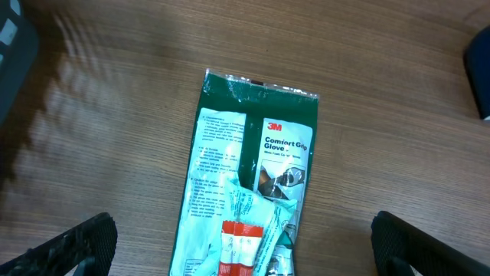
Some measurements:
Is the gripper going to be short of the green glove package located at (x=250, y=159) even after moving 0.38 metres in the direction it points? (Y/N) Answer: N.
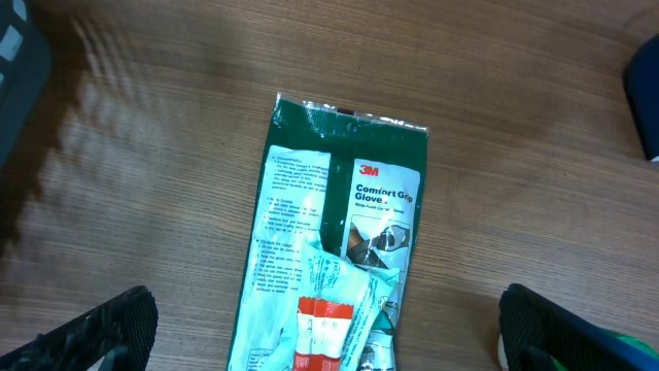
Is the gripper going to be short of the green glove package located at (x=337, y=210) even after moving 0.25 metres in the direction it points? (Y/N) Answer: N.
